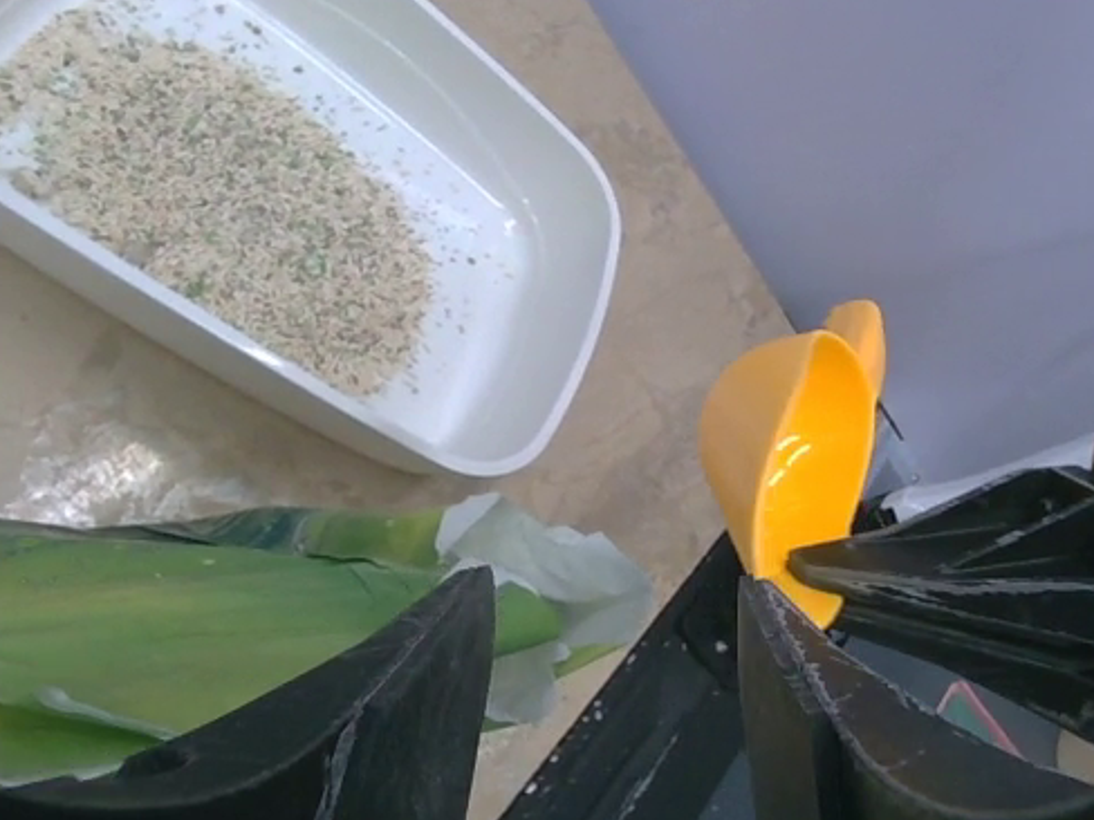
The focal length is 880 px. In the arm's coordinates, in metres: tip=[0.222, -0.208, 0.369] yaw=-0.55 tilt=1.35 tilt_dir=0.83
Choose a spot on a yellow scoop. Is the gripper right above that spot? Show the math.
Yellow scoop: pixel (790, 411)
Where the gripper would land: (140, 745)
Offset right in the image: about 0.055 m
Offset up in the image: about 0.054 m
Image right, in the arm's axes = (cos(yaw), sin(yaw)) = (cos(-0.55), sin(-0.55)) = (0.853, -0.523)
Image up, in the arm's axes = (-sin(yaw), cos(yaw)) = (0.523, 0.853)
Move = offset right * image right + offset up * image up = 0.055 * (0.853, -0.523) + 0.054 * (0.523, 0.853) = (0.075, 0.017) m
New position = tip + move = (0.222, -0.208) + (0.075, 0.017) = (0.297, -0.191) m
Length of the move = sqrt(0.075^2 + 0.017^2) = 0.077 m
Lined up (within 0.02 m)? 0.077 >= 0.02, so no
